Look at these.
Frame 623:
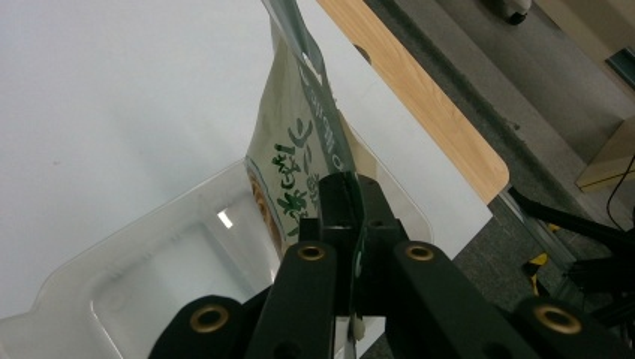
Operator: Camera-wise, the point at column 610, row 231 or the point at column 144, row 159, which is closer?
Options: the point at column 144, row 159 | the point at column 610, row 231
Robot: the point at column 144, row 159
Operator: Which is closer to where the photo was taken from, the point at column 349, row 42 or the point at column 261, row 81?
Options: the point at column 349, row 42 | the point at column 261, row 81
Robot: the point at column 261, row 81
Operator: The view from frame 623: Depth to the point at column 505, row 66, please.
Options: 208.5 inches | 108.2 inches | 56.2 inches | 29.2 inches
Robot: 56.2 inches
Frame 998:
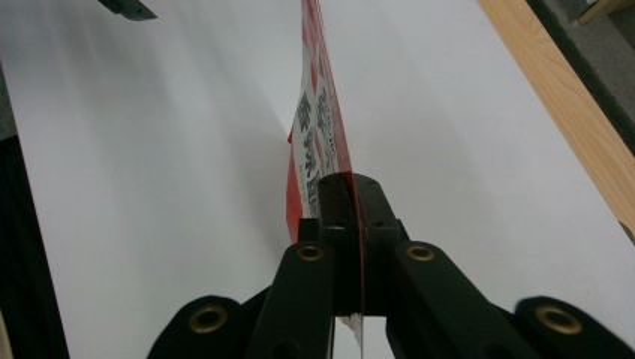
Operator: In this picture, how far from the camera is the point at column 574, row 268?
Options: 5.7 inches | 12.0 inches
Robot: 12.0 inches
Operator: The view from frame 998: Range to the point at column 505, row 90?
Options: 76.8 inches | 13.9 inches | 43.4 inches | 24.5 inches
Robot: 13.9 inches
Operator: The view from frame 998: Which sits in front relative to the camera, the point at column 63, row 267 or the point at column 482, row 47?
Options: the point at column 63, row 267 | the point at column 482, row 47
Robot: the point at column 63, row 267
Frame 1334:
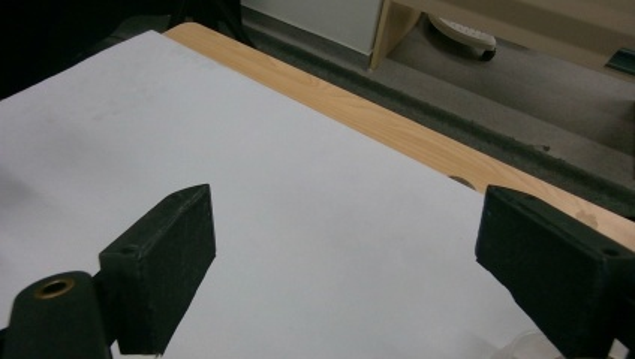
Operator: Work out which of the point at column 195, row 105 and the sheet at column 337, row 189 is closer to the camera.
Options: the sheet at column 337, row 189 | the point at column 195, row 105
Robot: the sheet at column 337, row 189
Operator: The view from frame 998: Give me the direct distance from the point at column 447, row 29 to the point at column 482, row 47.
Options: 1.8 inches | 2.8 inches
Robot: 1.8 inches
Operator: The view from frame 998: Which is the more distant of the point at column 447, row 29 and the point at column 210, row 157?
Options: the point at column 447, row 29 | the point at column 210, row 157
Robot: the point at column 447, row 29
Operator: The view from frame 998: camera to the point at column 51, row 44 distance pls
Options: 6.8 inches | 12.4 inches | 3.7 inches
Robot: 12.4 inches
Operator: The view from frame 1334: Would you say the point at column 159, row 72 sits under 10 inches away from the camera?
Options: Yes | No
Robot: No
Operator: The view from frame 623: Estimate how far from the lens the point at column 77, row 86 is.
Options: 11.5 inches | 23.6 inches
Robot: 11.5 inches
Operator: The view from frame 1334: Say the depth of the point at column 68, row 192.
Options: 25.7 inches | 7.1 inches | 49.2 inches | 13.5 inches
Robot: 13.5 inches
